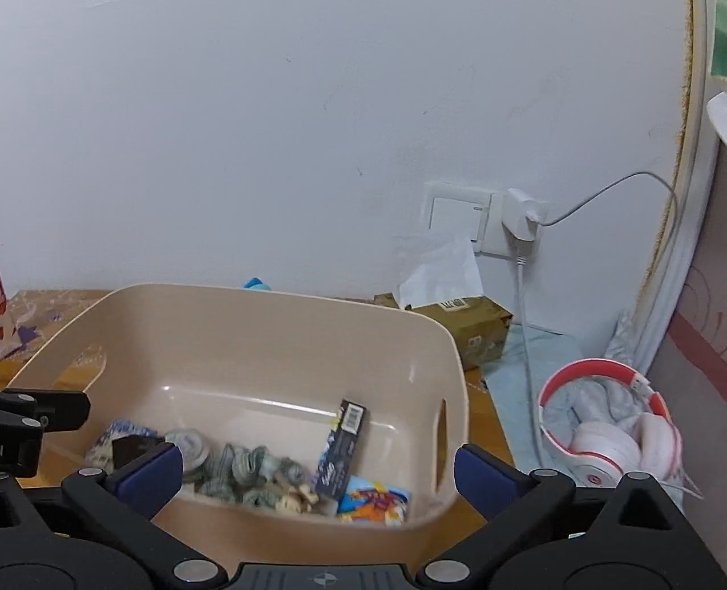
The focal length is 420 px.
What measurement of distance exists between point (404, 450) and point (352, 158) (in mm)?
362

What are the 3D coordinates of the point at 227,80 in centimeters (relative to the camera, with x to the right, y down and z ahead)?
(-16.6, -28.2, 47.7)

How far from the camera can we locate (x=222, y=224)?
567mm

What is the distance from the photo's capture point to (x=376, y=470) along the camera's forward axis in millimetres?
333

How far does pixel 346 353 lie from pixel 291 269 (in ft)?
0.886

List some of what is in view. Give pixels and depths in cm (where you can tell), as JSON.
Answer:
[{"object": "tissue box", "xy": [465, 319], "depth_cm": 44.9}, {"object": "colourful packet", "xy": [374, 501], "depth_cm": 28.0}, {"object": "dark upright carton", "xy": [343, 450], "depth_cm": 31.4}, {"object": "charger cable", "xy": [522, 222]}, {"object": "beige plastic basket", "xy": [283, 336], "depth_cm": 36.1}]

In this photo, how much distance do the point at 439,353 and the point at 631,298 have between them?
0.494 meters

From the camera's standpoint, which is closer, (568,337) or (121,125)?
(121,125)

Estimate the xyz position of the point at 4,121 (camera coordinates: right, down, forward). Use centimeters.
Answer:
(-56.3, -31.1, 46.1)

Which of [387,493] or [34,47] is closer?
[387,493]

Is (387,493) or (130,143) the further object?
(130,143)

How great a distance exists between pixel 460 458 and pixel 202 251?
0.543 metres

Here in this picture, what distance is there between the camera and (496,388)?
0.504 metres

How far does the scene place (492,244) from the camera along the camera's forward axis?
57.5cm

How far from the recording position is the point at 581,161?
1.709 ft

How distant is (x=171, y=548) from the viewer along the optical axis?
55mm

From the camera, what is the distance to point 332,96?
493 millimetres

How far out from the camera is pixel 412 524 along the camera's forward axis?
16.6 centimetres
